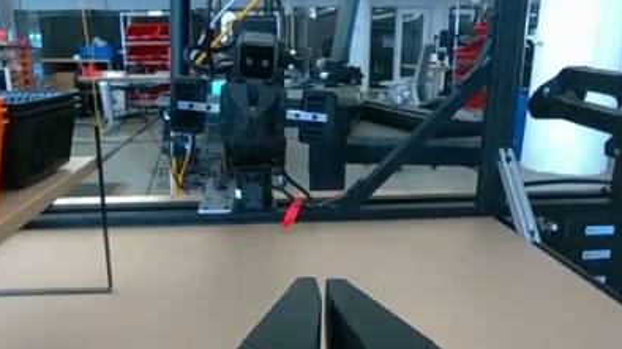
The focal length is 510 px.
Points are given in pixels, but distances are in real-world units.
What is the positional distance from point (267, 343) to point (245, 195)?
0.674 m

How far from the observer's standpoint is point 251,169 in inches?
29.48

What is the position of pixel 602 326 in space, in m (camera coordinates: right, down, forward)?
(0.253, 0.133, 0.452)

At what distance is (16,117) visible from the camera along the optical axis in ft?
1.243

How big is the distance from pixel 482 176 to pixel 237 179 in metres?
0.373

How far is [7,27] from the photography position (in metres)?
3.947

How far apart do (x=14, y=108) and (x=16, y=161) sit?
42 millimetres

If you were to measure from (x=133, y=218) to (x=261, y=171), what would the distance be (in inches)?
7.62

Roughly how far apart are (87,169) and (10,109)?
143 millimetres

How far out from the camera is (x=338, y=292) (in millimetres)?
96

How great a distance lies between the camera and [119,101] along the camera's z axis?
13.477ft

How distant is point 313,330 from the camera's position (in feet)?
0.256

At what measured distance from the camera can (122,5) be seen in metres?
4.122

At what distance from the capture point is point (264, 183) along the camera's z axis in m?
0.745

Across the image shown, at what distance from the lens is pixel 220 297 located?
486 millimetres

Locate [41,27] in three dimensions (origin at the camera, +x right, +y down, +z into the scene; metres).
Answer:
(-2.144, -1.168, 3.995)

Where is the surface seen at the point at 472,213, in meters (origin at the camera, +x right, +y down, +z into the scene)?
(0.236, 0.059, 0.764)
